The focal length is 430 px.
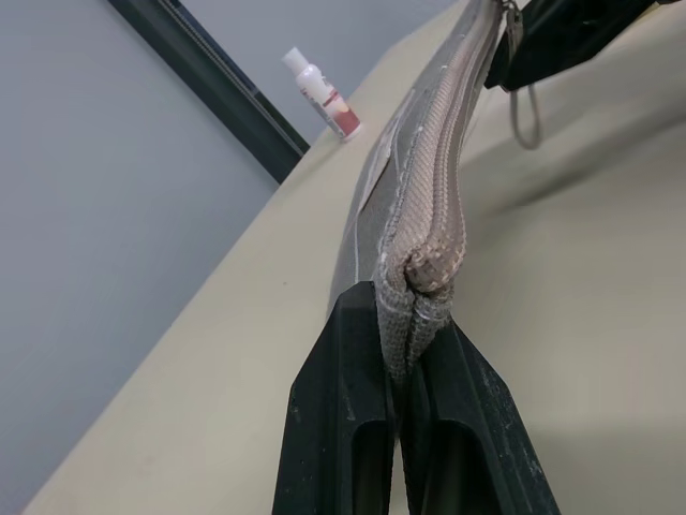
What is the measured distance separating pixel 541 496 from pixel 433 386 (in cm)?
1.9

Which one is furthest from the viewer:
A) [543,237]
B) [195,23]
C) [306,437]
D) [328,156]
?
[195,23]

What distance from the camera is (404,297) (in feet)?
0.213

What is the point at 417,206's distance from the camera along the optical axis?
7.2 centimetres

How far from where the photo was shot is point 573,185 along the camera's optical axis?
21.2 cm

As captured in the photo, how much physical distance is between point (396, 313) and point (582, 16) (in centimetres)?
15.9

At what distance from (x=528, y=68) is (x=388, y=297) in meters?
0.161

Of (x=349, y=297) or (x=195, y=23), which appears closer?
(x=349, y=297)

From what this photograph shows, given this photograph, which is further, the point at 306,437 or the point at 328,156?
the point at 328,156

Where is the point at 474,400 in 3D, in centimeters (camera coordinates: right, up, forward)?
(1.9, -2.1, 6.2)

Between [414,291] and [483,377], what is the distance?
17mm

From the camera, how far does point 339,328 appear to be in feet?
0.233

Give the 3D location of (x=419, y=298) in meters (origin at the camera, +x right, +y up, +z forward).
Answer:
(0.012, -0.006, 0.066)

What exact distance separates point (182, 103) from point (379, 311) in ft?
3.217

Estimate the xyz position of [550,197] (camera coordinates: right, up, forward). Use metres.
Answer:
(0.106, 0.031, 0.217)

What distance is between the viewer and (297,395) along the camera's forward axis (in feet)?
0.210

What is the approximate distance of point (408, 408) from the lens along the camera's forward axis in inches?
2.61

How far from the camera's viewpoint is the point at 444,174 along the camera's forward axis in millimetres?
77

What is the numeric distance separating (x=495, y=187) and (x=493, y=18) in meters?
0.131

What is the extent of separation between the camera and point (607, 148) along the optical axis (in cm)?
21.4

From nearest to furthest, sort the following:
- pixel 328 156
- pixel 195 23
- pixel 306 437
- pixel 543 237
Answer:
1. pixel 306 437
2. pixel 543 237
3. pixel 328 156
4. pixel 195 23

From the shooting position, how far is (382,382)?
6.3 centimetres

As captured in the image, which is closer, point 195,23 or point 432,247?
point 432,247
